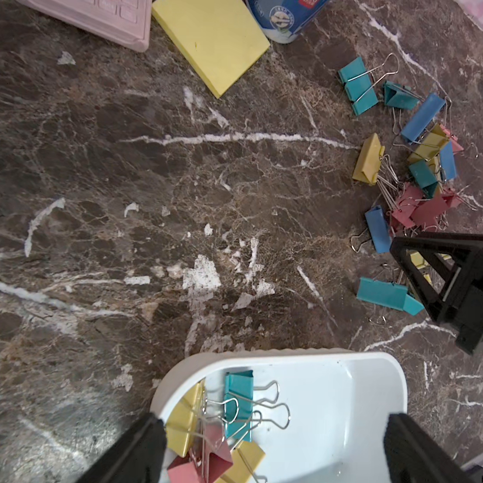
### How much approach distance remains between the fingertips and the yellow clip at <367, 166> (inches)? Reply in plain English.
Looking down the gripper's axis, the fingertips are behind the yellow clip at <367, 166> by 11.2 inches.

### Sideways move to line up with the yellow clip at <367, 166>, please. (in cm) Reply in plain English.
With respect to the gripper tips, the lateral displacement of the yellow clip at <367, 166> is 10.7 centimetres right.

